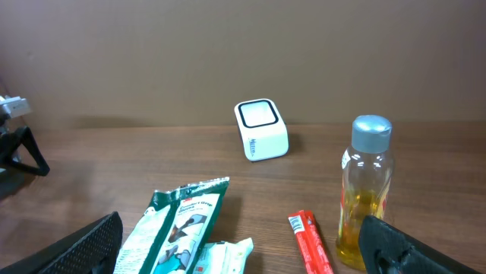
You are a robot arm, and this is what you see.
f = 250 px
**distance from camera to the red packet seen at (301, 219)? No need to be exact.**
Along the camera's viewing axis, the red packet is 32 centimeters out.

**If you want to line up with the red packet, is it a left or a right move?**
From the hand's current position, the red packet is to the right.

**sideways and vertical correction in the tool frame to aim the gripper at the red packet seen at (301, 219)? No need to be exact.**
In the tool frame, pointing the fingers straight at the red packet seen at (301, 219) calls for a shift of 8 centimeters right and 16 centimeters down.

